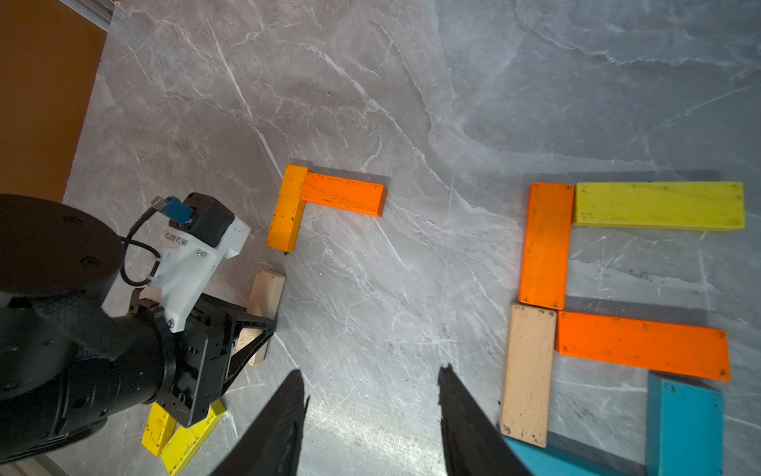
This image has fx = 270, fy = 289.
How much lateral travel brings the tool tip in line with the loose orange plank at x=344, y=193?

left by 31 millimeters

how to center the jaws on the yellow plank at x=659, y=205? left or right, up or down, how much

right by 200 millimeters, up by 20 millimeters

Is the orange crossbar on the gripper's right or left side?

right

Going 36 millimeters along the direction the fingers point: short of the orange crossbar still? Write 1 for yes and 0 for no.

1

